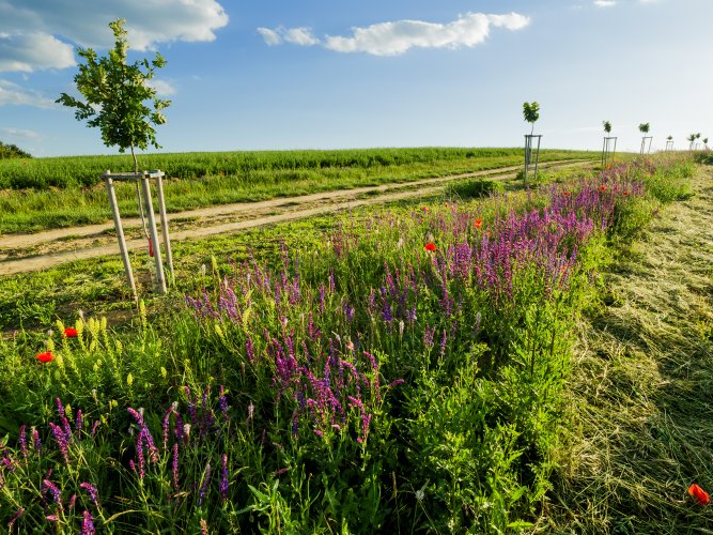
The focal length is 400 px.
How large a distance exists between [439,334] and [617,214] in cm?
620

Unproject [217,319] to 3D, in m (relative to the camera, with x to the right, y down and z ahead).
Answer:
(-1.15, 0.43, 3.34)

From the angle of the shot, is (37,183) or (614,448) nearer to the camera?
(614,448)

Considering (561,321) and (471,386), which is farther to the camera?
(561,321)

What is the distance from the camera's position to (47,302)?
537cm

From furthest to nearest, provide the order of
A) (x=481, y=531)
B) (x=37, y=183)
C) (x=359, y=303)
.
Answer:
1. (x=37, y=183)
2. (x=359, y=303)
3. (x=481, y=531)

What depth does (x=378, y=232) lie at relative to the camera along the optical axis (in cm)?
567

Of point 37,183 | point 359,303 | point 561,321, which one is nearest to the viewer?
point 561,321

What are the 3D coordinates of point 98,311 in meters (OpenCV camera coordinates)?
(-3.19, 0.55, 5.07)

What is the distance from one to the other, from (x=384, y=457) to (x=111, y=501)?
1378mm

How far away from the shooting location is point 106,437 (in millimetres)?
2539

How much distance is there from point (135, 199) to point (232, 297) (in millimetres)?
12142

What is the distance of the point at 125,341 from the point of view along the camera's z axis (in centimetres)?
364

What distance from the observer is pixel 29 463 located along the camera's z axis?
206 centimetres

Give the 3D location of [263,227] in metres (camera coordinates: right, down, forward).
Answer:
(-2.11, -0.92, 9.17)

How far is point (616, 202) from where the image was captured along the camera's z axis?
729cm

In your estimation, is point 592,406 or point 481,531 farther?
point 592,406

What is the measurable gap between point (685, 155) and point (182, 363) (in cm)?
3223

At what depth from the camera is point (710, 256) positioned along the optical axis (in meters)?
6.21

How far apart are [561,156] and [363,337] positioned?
43558 millimetres

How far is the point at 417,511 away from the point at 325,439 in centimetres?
65

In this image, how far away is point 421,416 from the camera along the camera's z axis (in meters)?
2.07

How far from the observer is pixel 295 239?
7.63 metres
